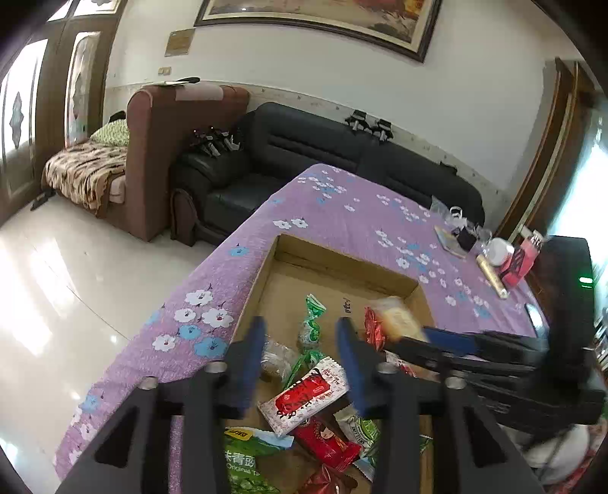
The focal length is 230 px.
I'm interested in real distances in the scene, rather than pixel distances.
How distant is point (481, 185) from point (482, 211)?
268 millimetres

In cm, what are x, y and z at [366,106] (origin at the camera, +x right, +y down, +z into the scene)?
(47.3, -111.4, 136.1)

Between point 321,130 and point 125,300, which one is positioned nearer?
point 125,300

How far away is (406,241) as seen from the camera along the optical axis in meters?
0.46

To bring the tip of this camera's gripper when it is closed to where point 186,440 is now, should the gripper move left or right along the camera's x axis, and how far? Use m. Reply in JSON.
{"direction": "left", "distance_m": 0.030}

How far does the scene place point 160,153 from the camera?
937 mm

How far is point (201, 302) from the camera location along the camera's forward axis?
0.21 meters

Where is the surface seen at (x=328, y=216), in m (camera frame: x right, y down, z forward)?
(0.052, -0.085, 0.425)

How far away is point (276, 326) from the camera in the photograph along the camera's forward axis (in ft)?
0.72

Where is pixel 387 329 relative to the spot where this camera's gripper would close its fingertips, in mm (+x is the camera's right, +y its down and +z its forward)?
(72, 21, 48)

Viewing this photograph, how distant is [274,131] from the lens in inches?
54.59

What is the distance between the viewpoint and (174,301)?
0.673ft

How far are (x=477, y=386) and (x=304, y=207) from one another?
38.4 centimetres

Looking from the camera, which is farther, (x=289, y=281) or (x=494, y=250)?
(x=494, y=250)

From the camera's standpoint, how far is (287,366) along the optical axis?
172mm

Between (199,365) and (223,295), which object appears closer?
(199,365)

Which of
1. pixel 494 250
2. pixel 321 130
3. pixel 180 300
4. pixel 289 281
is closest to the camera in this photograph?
pixel 180 300

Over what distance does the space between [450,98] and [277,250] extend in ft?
6.01

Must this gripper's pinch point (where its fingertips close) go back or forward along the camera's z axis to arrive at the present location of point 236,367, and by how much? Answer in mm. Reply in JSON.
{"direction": "back", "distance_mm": 52}

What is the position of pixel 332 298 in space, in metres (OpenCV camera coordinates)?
(0.038, 0.043, 0.270)

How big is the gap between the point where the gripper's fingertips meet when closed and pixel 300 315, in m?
0.11

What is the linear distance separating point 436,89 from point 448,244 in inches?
57.64

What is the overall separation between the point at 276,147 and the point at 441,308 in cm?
142.0

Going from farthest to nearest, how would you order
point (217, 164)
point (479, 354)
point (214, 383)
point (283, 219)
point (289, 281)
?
point (217, 164) > point (283, 219) > point (289, 281) > point (479, 354) > point (214, 383)

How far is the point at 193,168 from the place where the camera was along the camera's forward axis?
1.06 metres

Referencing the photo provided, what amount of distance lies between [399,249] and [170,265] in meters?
1.19

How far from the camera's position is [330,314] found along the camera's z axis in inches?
9.91
